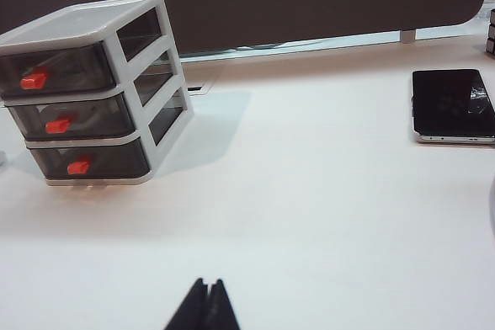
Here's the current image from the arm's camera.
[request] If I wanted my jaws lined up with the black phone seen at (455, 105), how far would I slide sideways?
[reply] Right by 22.4 cm
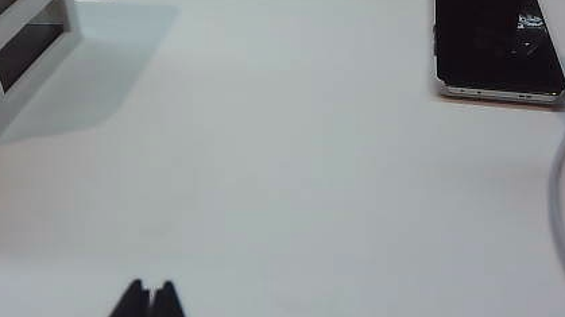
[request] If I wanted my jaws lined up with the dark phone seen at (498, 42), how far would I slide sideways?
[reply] Right by 20.0 cm
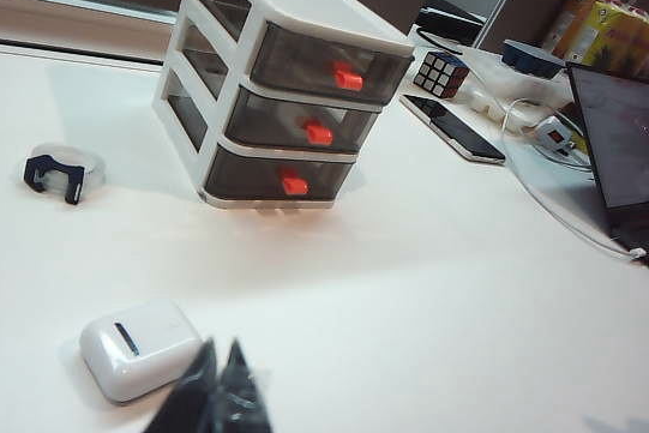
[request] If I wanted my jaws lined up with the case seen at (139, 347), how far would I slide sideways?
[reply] Left by 5.6 cm
